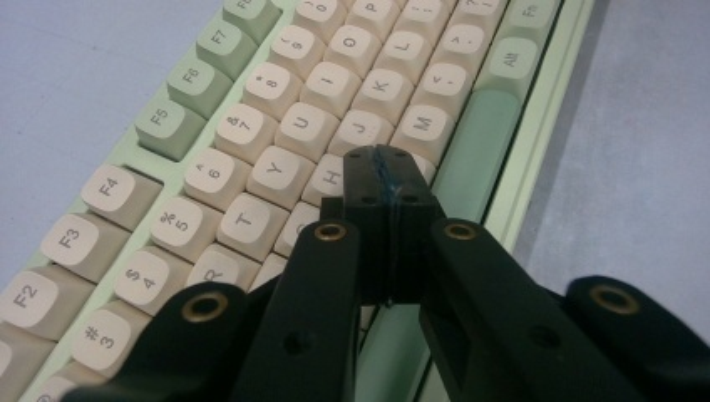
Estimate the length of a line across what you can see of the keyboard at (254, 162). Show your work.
Real size ≈ 18.7 cm
Edges: (49, 231), (575, 56)
Size in the image = sqrt((575 - 49)^2 + (231 - 56)^2) = 554 px
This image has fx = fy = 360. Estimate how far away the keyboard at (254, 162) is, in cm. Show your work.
Distance from the camera = focal length * real size / size in the image = 360 * 18.7 / 554 = 12.2 cm
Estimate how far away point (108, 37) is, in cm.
20.6
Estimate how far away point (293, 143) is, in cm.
12.1
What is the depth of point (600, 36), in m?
0.16
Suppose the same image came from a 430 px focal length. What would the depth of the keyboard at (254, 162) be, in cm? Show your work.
Distance from the camera = focal length * real size / size in the image = 430 * 18.7 / 554 = 14.5 cm
